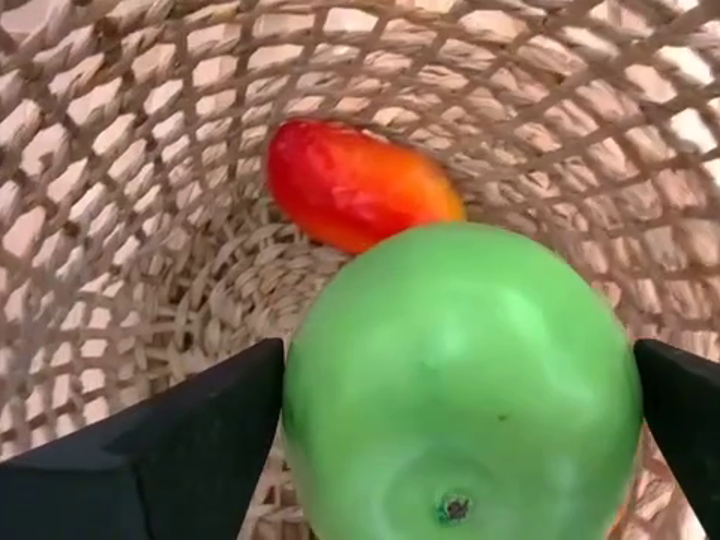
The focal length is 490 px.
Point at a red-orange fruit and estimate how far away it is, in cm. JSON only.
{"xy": [356, 186], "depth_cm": 24.2}
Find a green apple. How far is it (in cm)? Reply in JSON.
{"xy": [461, 381], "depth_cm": 8.2}
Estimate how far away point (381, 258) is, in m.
0.098
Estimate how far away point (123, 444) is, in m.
0.060
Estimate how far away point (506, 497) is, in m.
0.083
